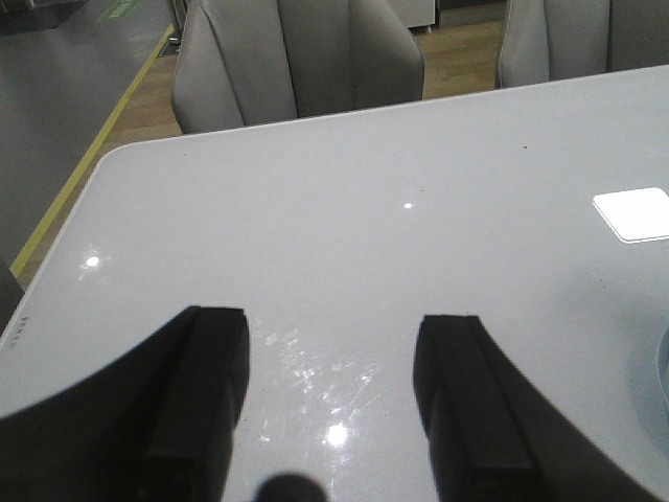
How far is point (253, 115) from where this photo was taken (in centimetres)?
107.0

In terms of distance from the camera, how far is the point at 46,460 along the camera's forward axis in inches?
2.40

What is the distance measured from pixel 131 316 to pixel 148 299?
0.083 ft

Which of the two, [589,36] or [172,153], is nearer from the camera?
[172,153]

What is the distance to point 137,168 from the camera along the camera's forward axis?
2.563 ft

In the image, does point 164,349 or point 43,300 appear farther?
point 43,300

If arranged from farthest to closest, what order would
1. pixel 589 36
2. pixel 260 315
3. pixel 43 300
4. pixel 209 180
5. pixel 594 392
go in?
pixel 589 36, pixel 209 180, pixel 43 300, pixel 260 315, pixel 594 392

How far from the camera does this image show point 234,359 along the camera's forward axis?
0.101 meters

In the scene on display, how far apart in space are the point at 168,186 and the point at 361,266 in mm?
334

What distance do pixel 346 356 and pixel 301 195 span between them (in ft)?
0.879

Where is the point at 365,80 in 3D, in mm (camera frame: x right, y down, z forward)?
(61, -299, 1040)

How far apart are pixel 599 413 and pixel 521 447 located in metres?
0.376

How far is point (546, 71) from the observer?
3.171 feet

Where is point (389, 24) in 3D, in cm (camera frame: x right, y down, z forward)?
(10.3, -38.9, 98.6)

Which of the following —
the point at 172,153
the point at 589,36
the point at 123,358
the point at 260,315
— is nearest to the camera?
the point at 123,358

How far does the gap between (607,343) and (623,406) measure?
0.196 feet

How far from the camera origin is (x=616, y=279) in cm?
48.9

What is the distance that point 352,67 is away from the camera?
1045 millimetres

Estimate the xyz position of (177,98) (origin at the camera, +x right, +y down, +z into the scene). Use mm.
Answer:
(-295, -240, 959)

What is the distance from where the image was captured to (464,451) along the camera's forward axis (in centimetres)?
7.5

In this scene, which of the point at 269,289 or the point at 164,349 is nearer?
the point at 164,349

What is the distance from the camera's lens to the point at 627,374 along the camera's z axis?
41.1 centimetres
